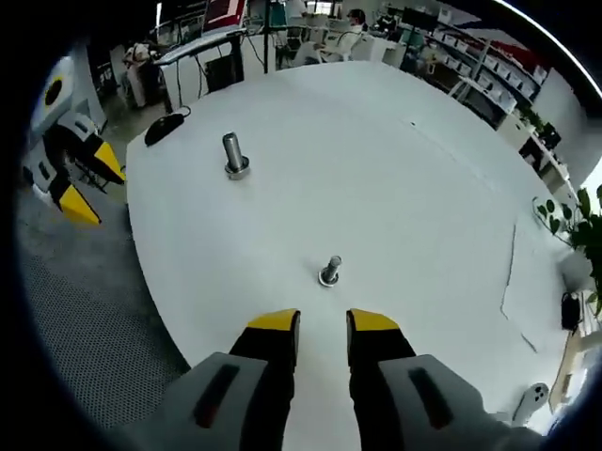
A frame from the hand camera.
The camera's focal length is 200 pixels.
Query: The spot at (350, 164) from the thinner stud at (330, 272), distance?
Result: 186 mm or so.
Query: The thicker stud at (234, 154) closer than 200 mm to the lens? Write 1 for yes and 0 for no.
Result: 0
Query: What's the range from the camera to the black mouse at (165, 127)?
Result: About 326 mm.
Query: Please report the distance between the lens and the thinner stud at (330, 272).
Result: The depth is 175 mm.
